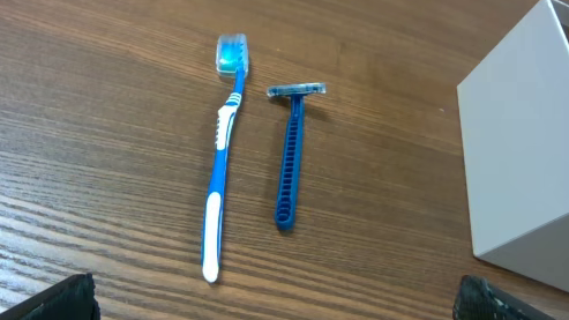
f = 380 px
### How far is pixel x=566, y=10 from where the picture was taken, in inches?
11.6 inches from the camera.

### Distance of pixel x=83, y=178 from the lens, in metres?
I'd say 0.208 metres.

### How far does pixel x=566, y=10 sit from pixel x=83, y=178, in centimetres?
Straight line: 36.7 centimetres.

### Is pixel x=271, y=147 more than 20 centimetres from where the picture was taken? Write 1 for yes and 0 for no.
1

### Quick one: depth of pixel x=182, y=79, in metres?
It's roughly 0.270 metres from the lens.

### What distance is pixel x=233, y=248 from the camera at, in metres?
Close to 0.212 metres.

